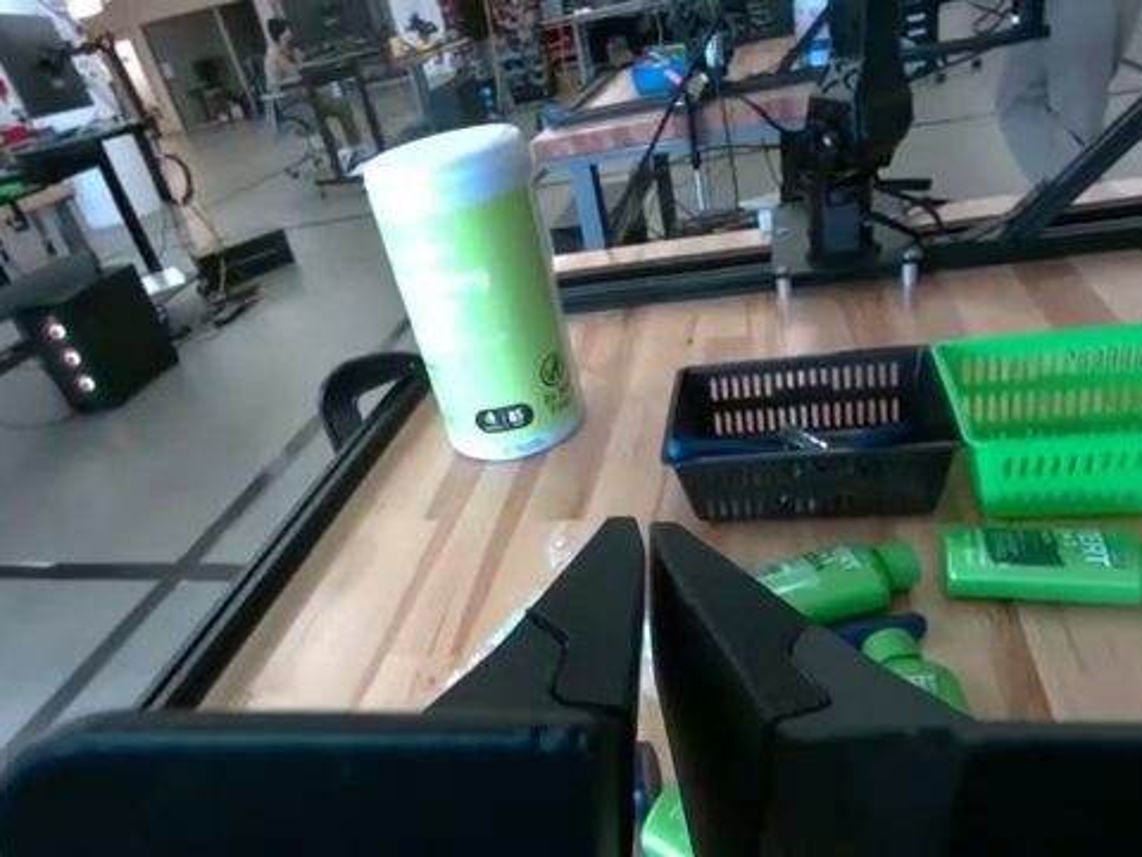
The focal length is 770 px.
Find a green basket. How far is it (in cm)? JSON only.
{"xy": [1074, 408], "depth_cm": 45.1}
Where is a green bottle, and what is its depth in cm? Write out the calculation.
Position in the image: (1069, 567)
Endpoints: (1070, 529), (1070, 603)
Size in the image = 603 - 529 = 74 px
Real size ~ 3.3 cm
Depth = focal length * real size / size in the image = 770 * 3.3 / 74 = 34.3 cm
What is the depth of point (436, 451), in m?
0.594
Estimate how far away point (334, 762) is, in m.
0.034
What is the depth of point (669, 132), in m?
1.702
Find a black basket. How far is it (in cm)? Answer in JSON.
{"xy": [850, 391], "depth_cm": 48.4}
